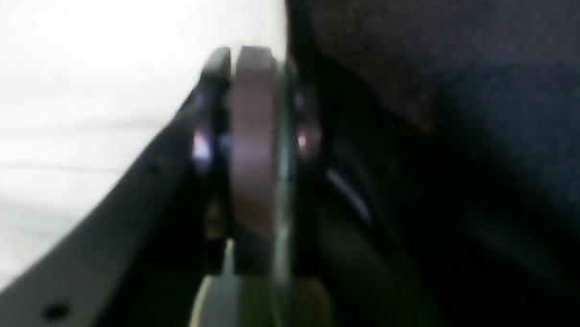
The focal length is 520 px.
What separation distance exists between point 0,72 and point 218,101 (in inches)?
2.84

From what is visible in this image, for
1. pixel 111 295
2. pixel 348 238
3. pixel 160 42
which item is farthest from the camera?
pixel 160 42

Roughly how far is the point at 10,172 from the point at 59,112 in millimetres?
23

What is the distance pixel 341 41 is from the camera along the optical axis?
11.3 centimetres

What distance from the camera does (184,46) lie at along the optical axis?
0.12 metres

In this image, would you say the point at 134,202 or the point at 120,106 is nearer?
the point at 134,202

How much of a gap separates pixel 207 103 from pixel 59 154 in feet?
0.19

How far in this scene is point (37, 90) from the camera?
0.13m

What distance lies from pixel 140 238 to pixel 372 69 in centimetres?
6.5

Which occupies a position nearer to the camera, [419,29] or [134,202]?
[134,202]

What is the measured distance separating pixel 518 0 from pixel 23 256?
5.25 inches

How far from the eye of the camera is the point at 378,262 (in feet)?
0.24

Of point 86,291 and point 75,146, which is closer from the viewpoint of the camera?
point 86,291

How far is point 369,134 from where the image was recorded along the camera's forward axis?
3.48 inches

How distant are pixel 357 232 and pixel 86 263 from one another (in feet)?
0.13

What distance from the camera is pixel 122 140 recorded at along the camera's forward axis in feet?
0.41

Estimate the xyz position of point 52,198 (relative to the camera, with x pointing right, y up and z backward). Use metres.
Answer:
(-0.061, -0.009, -0.132)

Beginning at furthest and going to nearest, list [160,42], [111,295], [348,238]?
[160,42], [348,238], [111,295]

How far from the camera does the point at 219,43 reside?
113mm

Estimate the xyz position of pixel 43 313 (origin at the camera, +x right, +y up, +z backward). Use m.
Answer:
(-0.027, -0.017, -0.058)

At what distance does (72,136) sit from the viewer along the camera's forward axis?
5.01 inches

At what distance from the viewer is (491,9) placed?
4.12 inches

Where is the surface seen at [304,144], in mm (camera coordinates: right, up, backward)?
(2, 3, -90)
